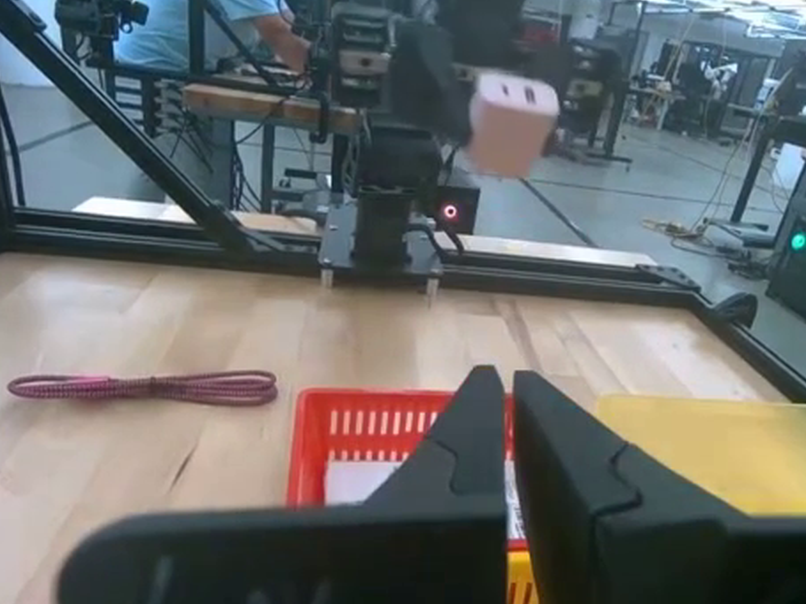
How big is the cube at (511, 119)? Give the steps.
Real span ~ 5.4 cm
Edge pixels: (501, 176), (520, 77)
Apparent span = sqrt((520 - 501)**2 + (176 - 77)**2) = 101 px
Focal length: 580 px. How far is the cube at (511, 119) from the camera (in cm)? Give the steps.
Distance = focal length * real span / apparent span = 580 * 5.4 / 101 = 31.0 cm
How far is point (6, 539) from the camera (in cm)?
26.6
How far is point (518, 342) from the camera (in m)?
0.541
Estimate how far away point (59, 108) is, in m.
3.599
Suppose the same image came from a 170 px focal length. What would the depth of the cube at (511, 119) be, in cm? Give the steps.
Distance = focal length * real span / apparent span = 170 * 5.4 / 101 = 9.1 cm
